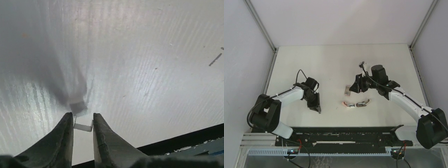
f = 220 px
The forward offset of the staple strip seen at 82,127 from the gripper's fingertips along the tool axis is nine millimetres.
